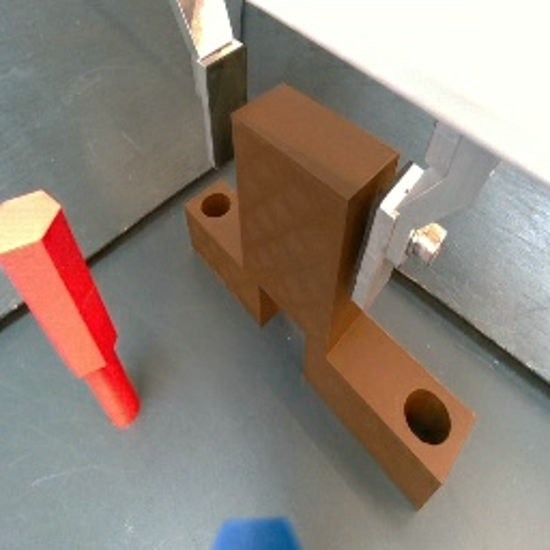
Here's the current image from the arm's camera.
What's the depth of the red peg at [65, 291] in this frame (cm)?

About 11.4 cm

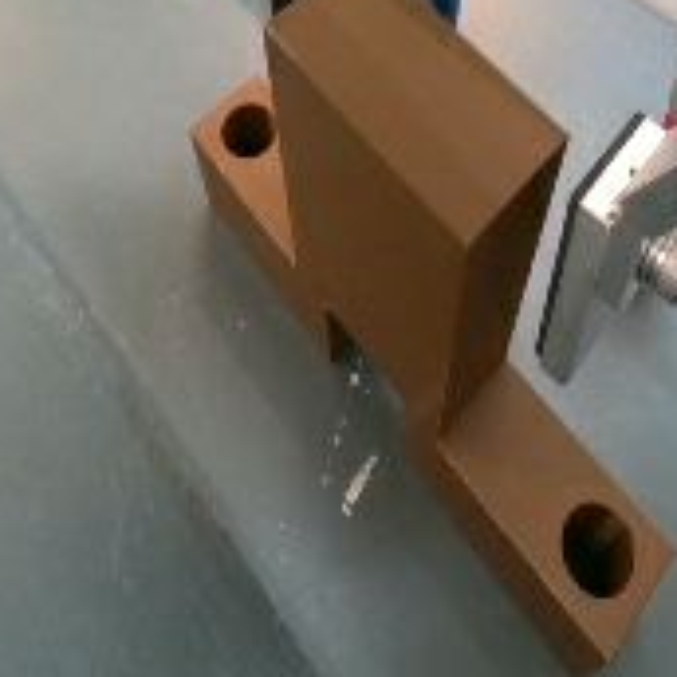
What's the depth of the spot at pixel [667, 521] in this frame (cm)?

About 18.5 cm

